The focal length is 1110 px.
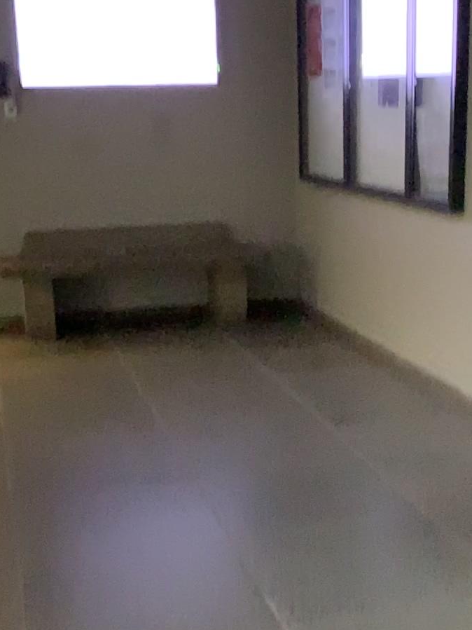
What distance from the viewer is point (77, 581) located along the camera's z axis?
3.29 meters

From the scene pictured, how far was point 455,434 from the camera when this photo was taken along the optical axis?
4.60m

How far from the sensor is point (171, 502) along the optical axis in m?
3.91

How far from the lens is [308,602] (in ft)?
10.1

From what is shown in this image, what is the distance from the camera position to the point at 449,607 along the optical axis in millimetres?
3024
